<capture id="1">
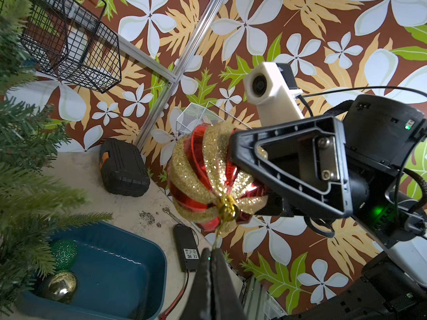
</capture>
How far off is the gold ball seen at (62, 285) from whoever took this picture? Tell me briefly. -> It's about 29.4cm away.
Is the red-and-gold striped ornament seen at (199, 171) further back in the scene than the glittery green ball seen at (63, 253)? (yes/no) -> No
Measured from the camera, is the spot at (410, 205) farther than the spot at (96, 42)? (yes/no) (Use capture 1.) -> No
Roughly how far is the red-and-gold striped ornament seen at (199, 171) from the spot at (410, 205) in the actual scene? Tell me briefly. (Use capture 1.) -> ~24.5cm
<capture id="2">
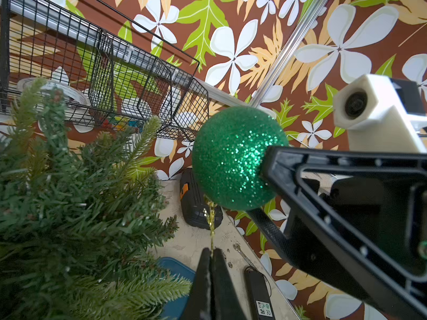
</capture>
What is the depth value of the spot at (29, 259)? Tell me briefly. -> Depth: 10.8cm.
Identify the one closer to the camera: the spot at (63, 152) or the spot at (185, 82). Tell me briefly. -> Looks like the spot at (63, 152).
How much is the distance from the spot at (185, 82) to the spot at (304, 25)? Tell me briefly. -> Just about 50.4cm.
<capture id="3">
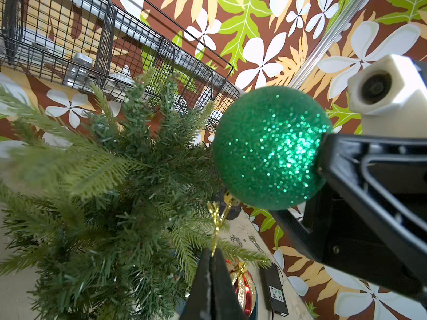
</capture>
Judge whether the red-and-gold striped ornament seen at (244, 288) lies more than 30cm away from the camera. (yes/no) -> No
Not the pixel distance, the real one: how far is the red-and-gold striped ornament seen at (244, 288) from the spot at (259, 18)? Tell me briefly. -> Approximately 61.6cm.
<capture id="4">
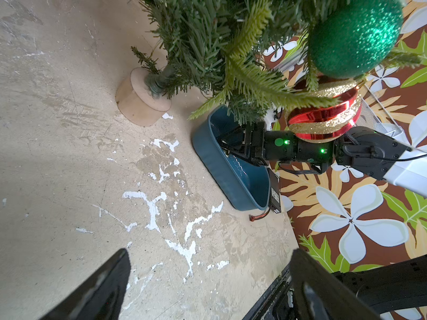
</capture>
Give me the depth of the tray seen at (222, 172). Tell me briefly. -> It's roughly 38.6cm from the lens.
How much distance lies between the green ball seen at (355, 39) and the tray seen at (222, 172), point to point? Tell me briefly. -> 29.0cm
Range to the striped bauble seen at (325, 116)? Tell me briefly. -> Its depth is about 18.5cm.
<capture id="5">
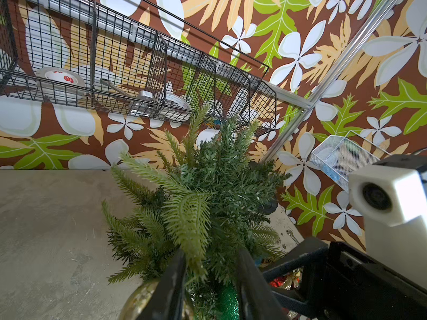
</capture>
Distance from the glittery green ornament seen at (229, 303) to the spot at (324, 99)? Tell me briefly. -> Somewhere around 83.0cm.
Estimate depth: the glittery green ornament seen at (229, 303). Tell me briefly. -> It's 20.1cm away.
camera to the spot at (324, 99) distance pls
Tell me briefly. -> About 77.0cm from the camera.
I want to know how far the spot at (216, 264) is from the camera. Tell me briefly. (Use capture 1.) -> Approximately 8.0cm.
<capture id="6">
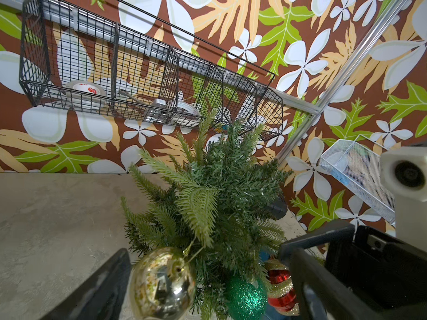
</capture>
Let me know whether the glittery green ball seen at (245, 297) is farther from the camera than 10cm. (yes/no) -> Yes
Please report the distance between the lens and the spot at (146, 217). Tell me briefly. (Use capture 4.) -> It's 25.4cm away.
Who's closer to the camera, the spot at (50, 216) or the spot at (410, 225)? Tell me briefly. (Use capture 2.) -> The spot at (410, 225) is closest.
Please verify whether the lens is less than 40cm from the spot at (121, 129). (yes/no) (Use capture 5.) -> No
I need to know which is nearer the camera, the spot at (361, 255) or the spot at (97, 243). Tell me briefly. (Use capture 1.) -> The closer one is the spot at (97, 243).
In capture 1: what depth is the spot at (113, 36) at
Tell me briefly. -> 48.1cm or so.
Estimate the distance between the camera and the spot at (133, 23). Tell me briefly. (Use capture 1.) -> Around 52.8cm.
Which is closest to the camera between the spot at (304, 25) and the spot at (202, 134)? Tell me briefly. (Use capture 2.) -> The spot at (202, 134) is nearer.
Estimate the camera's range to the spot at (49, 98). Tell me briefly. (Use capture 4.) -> That's 21.3cm.
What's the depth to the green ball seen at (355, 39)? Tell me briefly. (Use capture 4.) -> 12.9cm or so.
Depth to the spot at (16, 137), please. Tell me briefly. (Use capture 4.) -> Around 17.7cm.
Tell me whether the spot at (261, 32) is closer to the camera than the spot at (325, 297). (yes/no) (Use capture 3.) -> Yes
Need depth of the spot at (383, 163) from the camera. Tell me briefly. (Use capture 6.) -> I'd estimate 14.2cm.
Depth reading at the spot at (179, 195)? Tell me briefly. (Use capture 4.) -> It's 31.7cm away.
